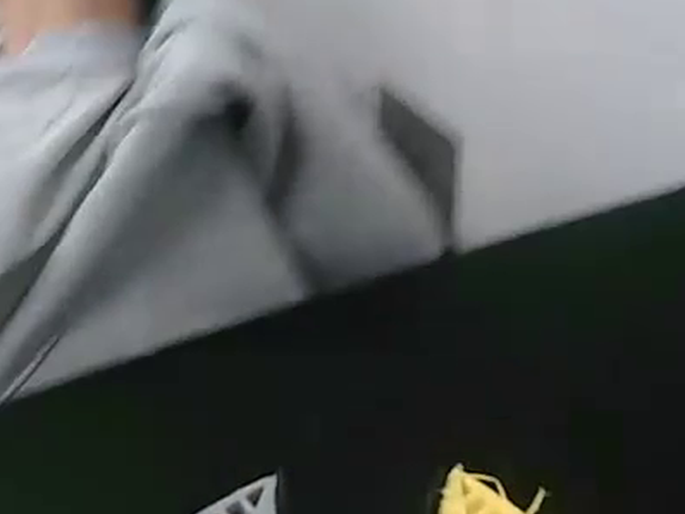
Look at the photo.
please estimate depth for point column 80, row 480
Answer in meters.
Around 0.398 m
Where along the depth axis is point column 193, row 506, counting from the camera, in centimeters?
Around 38.5 cm
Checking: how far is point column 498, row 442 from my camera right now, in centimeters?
Around 40.6 cm
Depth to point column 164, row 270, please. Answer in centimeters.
Around 49.4 cm
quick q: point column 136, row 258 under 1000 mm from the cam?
Yes
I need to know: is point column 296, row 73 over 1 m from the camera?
No
